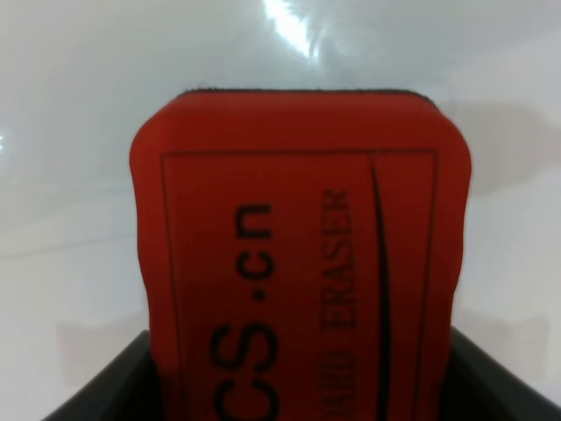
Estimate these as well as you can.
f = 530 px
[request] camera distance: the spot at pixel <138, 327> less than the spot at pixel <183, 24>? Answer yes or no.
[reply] no
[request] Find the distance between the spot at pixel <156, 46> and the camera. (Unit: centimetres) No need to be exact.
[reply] I'd estimate 17 centimetres.
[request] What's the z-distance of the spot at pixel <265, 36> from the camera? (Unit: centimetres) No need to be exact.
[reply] It's 16 centimetres away.
